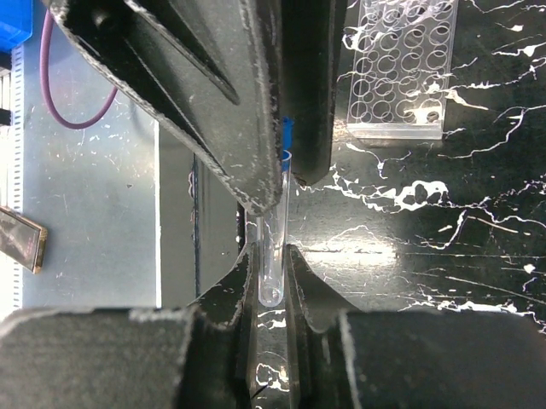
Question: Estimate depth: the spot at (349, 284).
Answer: approximately 31.7cm

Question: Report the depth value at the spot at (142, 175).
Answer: approximately 44.7cm

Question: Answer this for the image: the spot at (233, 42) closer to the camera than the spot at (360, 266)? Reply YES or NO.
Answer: YES

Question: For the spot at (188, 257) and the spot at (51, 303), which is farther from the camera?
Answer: the spot at (51, 303)

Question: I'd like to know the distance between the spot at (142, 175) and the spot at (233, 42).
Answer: approximately 40.4cm

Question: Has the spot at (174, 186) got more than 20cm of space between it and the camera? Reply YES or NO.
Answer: YES

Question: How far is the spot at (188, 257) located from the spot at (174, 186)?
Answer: approximately 9.1cm

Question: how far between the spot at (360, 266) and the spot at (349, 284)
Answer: approximately 2.1cm

